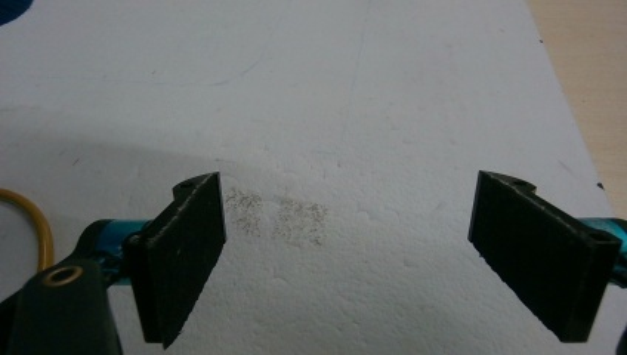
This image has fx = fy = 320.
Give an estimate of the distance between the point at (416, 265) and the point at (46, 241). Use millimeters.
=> 166 mm
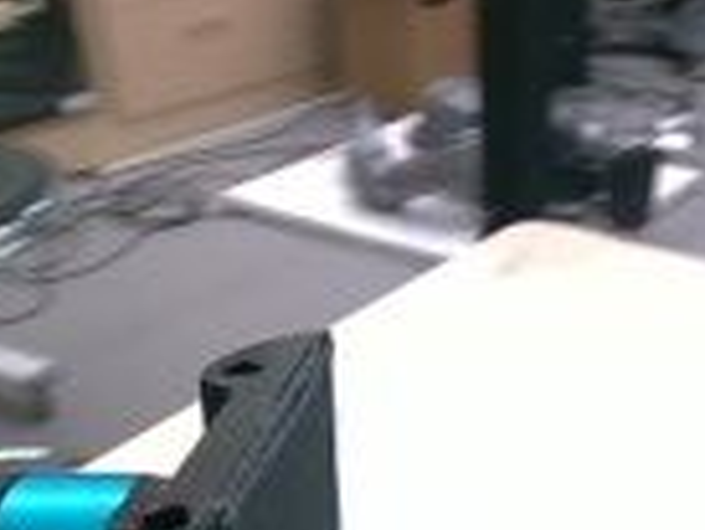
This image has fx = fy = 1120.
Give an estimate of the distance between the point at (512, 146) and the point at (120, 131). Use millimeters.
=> 1719 mm
